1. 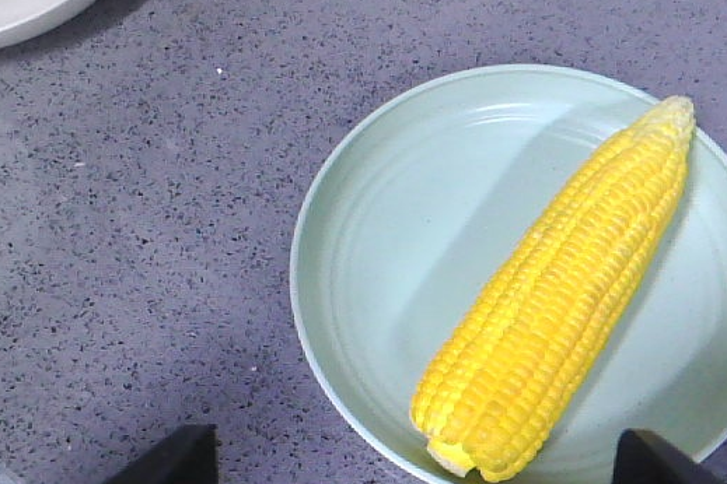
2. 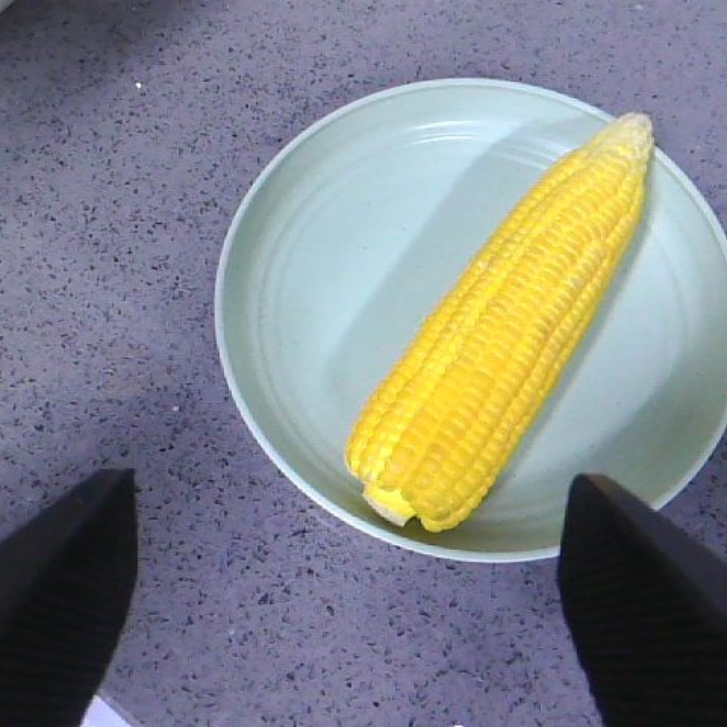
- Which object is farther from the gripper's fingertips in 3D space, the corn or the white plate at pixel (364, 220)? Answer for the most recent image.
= white plate
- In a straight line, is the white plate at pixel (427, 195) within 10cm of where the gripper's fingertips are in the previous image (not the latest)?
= No
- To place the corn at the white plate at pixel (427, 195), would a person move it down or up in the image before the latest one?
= up
